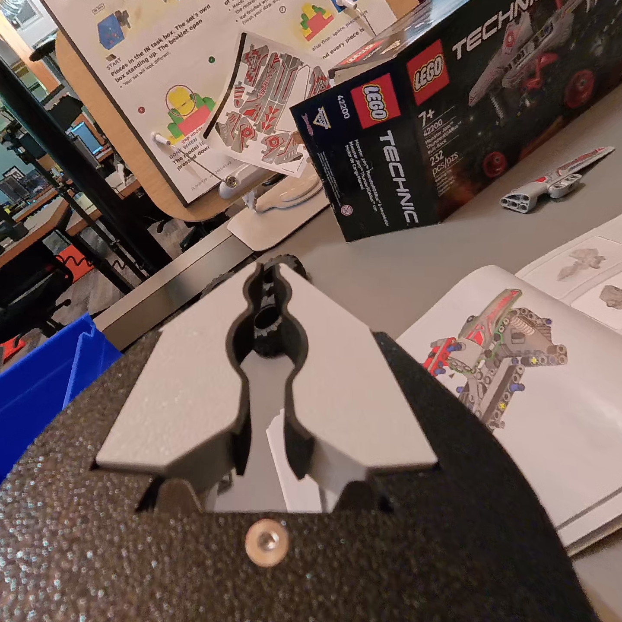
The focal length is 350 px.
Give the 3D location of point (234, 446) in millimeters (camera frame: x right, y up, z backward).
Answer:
(-16, -27, -69)

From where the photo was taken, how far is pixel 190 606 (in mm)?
43

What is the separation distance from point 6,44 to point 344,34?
6.568m

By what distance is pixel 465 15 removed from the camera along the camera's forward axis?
248mm

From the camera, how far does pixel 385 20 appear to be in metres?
0.361

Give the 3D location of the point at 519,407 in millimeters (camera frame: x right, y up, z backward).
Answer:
(96, -45, -181)

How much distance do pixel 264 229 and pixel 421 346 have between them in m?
0.306

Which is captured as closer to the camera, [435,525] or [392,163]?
[435,525]

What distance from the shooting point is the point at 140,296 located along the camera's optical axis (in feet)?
1.682

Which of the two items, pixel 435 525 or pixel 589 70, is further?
pixel 589 70

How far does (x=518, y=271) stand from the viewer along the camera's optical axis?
0.248 metres

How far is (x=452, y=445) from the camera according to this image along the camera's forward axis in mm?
72

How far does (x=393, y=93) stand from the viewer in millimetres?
255

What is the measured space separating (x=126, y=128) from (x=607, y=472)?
425 millimetres

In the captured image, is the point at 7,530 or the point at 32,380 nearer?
the point at 7,530

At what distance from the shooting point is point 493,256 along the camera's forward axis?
273 mm

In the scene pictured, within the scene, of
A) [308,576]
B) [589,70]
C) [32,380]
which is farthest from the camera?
[589,70]

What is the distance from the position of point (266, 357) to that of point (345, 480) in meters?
0.237

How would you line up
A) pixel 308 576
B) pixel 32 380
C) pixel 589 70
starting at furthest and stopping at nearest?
pixel 589 70
pixel 32 380
pixel 308 576

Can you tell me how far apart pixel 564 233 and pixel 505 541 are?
10.34 inches

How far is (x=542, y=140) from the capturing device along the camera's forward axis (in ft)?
1.109

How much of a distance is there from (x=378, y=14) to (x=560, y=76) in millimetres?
181

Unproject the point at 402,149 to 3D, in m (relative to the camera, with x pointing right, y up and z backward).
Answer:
(0.068, 0.128, -0.284)
